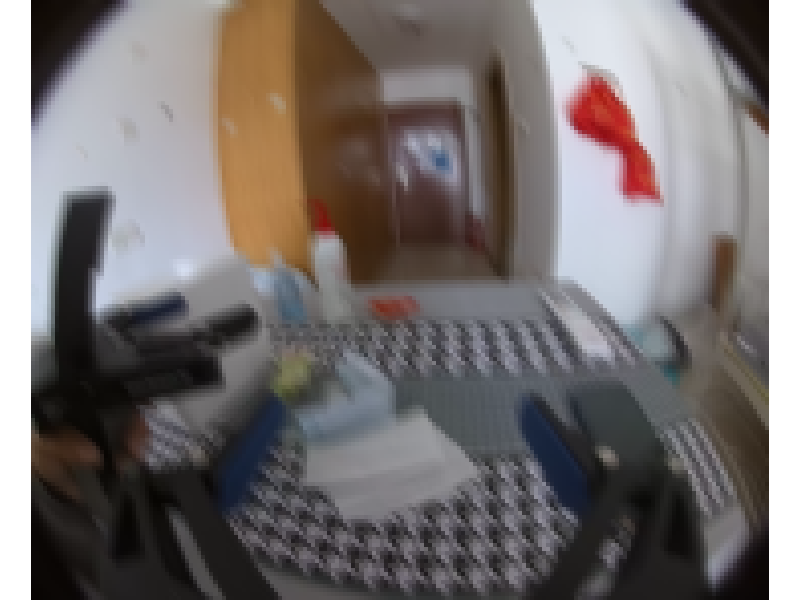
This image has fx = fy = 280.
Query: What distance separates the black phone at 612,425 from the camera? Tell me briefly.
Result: Somewhere near 7.7 in.
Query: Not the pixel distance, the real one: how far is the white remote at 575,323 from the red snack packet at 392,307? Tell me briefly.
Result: About 11.1 in.
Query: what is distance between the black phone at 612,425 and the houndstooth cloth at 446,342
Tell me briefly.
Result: Close to 9.5 in.
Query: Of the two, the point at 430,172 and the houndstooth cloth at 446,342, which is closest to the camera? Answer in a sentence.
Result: Pretty sure it's the houndstooth cloth at 446,342.
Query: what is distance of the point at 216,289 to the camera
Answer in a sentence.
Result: I'd estimate 10.5 in.
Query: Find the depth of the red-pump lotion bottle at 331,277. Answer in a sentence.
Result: The depth is 16.5 in.
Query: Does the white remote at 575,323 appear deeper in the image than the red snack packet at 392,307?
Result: no
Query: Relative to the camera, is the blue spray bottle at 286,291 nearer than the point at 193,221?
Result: yes
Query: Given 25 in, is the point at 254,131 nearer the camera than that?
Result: no
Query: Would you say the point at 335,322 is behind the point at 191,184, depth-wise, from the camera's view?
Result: no
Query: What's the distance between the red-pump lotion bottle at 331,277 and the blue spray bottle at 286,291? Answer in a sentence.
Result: It's about 4.5 in.
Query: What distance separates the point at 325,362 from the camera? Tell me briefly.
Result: Approximately 14.4 in.
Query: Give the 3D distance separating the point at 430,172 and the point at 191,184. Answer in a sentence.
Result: That's roughly 118.4 in.
